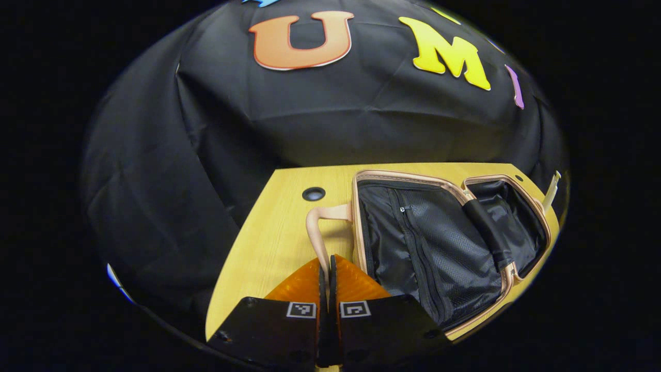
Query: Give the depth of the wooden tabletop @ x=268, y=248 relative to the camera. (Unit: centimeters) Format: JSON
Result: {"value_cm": 24.4}
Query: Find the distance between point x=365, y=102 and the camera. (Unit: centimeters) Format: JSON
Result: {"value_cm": 36.7}
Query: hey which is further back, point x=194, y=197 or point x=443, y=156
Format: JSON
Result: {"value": "point x=443, y=156"}
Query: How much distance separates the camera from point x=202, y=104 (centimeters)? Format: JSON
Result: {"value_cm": 32.6}
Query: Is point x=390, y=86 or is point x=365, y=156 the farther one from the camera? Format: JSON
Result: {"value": "point x=365, y=156"}
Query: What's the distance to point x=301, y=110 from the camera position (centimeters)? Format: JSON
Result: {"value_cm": 38.0}
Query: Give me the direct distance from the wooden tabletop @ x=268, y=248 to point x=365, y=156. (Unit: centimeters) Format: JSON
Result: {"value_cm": 37.7}
